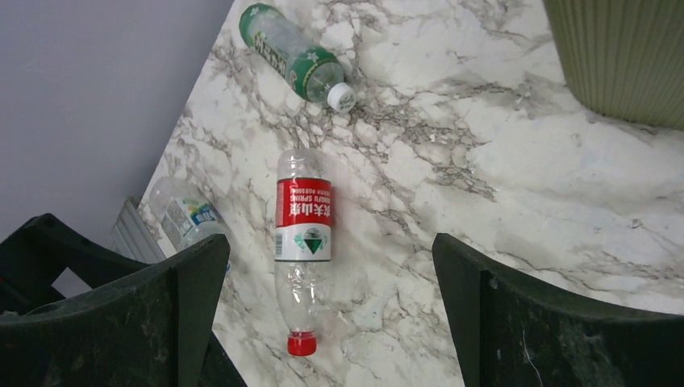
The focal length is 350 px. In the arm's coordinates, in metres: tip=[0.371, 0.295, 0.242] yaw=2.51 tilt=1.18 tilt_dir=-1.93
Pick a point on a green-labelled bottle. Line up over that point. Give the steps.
Green-labelled bottle: pixel (307, 64)
Where the gripper would land: (467, 257)
Error right in the picture ≈ -0.139 m
Error up in the picture ≈ 0.217 m
Picture right, in the arm's axes = (cos(yaw), sin(yaw)) = (cos(2.51), sin(2.51)) = (-0.807, 0.590)
Picture up, in the arm's axes = (-sin(yaw), cos(yaw)) = (-0.590, -0.807)
Move = error right · picture right + error up · picture up = -0.139 · (-0.807, 0.590) + 0.217 · (-0.590, -0.807) = (-0.016, -0.257) m
Target = tip + move = (0.371, 0.295) + (-0.016, -0.257) = (0.355, 0.038) m
Distance to move = √((-0.016)² + (-0.257)²) = 0.257 m
Already lined up (within 0.02 m)? 0.257 ≥ 0.02, so no
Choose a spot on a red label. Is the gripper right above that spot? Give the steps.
Red label: pixel (305, 193)
Where the gripper would land: (467, 257)
Error right in the picture ≈ -0.151 m
Error up in the picture ≈ 0.071 m
Picture right, in the arm's axes = (cos(yaw), sin(yaw)) = (cos(2.51), sin(2.51)) = (-0.807, 0.590)
Picture up, in the arm's axes = (-sin(yaw), cos(yaw)) = (-0.590, -0.807)
Move = error right · picture right + error up · picture up = -0.151 · (-0.807, 0.590) + 0.071 · (-0.590, -0.807) = (0.080, -0.146) m
Target = tip + move = (0.371, 0.295) + (0.080, -0.146) = (0.451, 0.149) m
Distance to move = √(0.080² + (-0.146)²) = 0.166 m
Lined up (within 0.02 m)? 0.166 ≥ 0.02, so no
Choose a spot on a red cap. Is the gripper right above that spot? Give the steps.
Red cap: pixel (302, 339)
Where the gripper would land: (467, 257)
Error right in the picture ≈ -0.172 m
Error up in the picture ≈ -0.083 m
Picture right, in the arm's axes = (cos(yaw), sin(yaw)) = (cos(2.51), sin(2.51)) = (-0.807, 0.590)
Picture up, in the arm's axes = (-sin(yaw), cos(yaw)) = (-0.590, -0.807)
Move = error right · picture right + error up · picture up = -0.172 · (-0.807, 0.590) + (-0.083) · (-0.590, -0.807) = (0.188, -0.034) m
Target = tip + move = (0.371, 0.295) + (0.188, -0.034) = (0.559, 0.261) m
Distance to move = √(0.188² + (-0.034)²) = 0.191 m
Lined up (within 0.02 m)? 0.191 ≥ 0.02, so no
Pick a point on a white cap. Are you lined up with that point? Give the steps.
White cap: pixel (340, 96)
Where the gripper would land: (467, 257)
Error right in the picture ≈ -0.107 m
Error up in the picture ≈ 0.176 m
Picture right, in the arm's axes = (cos(yaw), sin(yaw)) = (cos(2.51), sin(2.51)) = (-0.807, 0.590)
Picture up, in the arm's axes = (-sin(yaw), cos(yaw)) = (-0.590, -0.807)
Move = error right · picture right + error up · picture up = -0.107 · (-0.807, 0.590) + 0.176 · (-0.590, -0.807) = (-0.017, -0.205) m
Target = tip + move = (0.371, 0.295) + (-0.017, -0.205) = (0.354, 0.090) m
Distance to move = √((-0.017)² + (-0.205)²) = 0.206 m
Lined up (within 0.02 m)? 0.206 ≥ 0.02, so no
